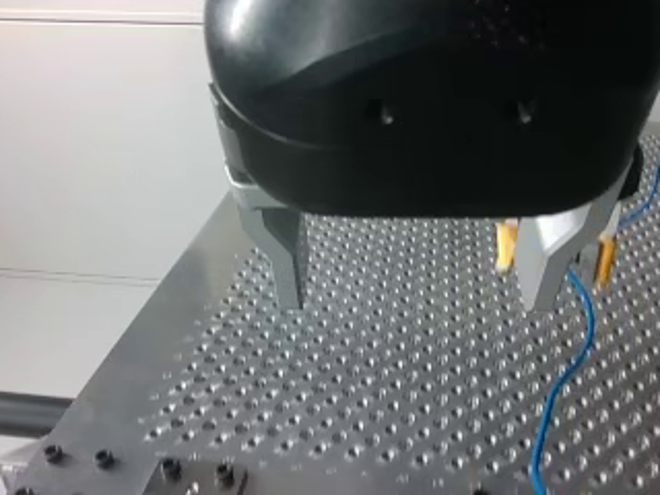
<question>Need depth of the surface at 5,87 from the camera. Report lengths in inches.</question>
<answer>60.7 inches.</answer>
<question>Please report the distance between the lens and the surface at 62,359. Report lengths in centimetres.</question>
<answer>147.7 centimetres.</answer>
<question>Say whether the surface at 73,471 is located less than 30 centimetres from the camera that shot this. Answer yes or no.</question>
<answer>No.</answer>
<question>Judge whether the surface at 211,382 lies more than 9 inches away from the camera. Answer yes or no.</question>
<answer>Yes.</answer>
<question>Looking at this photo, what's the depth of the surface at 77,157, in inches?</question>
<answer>63.0 inches.</answer>
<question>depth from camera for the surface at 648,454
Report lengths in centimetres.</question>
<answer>35.4 centimetres.</answer>
